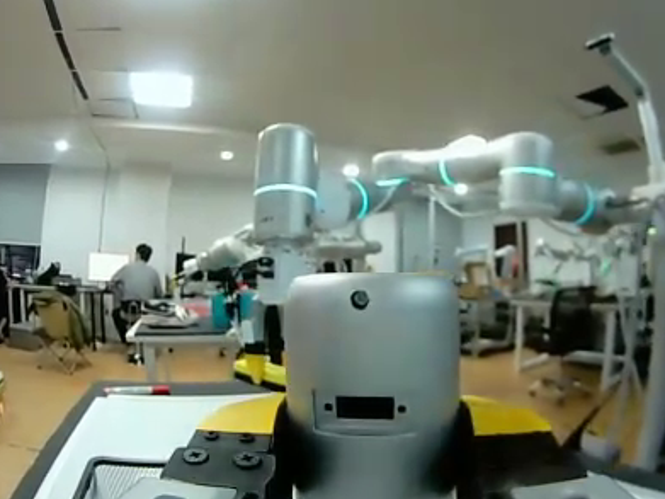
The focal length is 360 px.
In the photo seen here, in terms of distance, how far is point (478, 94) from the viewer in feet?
9.438

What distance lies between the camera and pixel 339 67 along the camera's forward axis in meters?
2.668

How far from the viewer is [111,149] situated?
157.16 inches

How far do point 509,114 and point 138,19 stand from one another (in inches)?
135.56

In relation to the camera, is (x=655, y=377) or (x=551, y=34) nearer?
(x=655, y=377)

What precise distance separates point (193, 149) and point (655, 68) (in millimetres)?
5003

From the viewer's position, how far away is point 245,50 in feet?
7.926

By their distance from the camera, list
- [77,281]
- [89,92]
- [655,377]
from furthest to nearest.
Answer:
[77,281] → [89,92] → [655,377]

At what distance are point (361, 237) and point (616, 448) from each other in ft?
6.061

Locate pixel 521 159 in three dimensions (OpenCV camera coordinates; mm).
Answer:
(386, -188, 655)

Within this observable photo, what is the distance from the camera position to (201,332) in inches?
58.00

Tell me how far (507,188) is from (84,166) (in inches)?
213.53

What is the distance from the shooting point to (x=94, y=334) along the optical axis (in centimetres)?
378.7

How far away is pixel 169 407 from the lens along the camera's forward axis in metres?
0.557

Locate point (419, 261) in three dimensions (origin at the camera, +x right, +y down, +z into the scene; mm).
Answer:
(1218, 171, 4978)

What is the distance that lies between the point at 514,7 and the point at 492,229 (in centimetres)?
395.8

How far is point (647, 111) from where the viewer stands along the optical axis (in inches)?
27.26

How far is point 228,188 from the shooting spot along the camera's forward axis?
16.521 ft

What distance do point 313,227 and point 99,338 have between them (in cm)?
487.6

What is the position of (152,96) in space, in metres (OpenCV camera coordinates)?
(-1.775, -1.433, 2.931)

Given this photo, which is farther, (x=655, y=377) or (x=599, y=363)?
(x=599, y=363)

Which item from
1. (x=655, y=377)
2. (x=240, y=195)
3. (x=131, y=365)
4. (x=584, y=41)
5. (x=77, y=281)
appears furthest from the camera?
(x=240, y=195)

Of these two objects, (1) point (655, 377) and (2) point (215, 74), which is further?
(2) point (215, 74)
